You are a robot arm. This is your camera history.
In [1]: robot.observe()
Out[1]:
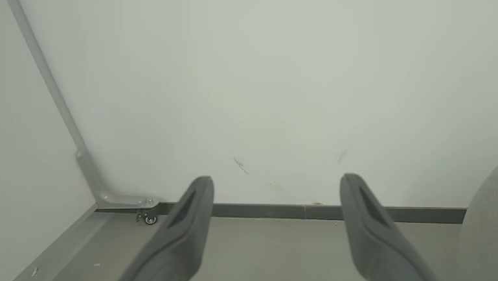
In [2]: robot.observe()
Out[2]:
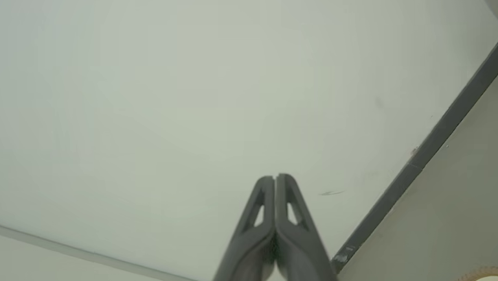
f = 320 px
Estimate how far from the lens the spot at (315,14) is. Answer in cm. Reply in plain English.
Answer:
Estimated at 64.6 cm.
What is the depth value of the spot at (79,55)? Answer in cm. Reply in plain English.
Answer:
Somewhere near 69.4 cm.
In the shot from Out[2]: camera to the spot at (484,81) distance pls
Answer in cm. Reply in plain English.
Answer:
68.3 cm from the camera.
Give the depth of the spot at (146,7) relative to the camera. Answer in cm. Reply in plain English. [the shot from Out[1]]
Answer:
It's 75.0 cm away.
